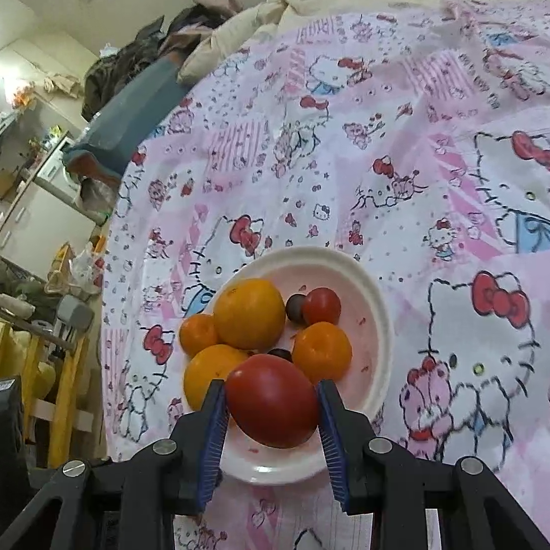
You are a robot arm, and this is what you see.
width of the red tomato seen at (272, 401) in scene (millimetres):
39
